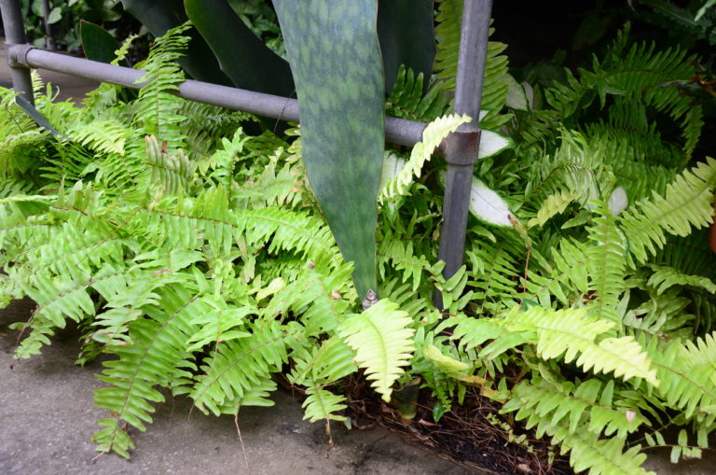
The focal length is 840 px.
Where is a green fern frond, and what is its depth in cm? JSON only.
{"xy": [560, 341], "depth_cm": 114.4}
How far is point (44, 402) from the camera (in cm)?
126.0
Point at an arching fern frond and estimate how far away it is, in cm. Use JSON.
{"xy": [145, 366], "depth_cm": 120.3}
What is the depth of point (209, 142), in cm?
171.0
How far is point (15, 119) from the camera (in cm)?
171.9
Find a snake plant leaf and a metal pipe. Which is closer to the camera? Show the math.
Snake plant leaf: pixel (99, 43), depth ≈ 189.9 cm
Metal pipe: pixel (199, 90), depth ≈ 153.4 cm
Depths: 153.4 < 189.9
Closer: metal pipe
